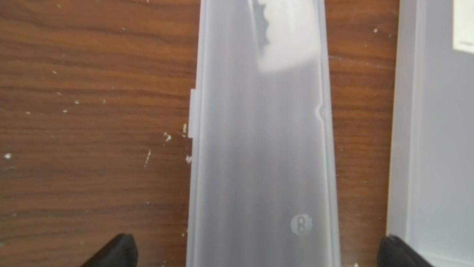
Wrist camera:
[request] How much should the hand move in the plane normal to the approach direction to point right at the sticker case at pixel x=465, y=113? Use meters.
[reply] Right 0.111 m, up 0.024 m.
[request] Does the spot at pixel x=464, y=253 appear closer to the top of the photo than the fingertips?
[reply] No.
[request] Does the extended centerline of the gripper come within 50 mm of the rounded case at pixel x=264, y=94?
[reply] Yes.
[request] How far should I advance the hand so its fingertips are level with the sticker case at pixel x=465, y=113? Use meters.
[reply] 0.050 m.
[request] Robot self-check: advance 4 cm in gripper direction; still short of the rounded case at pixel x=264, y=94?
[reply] Yes.
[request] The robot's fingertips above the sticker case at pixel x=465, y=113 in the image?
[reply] No.
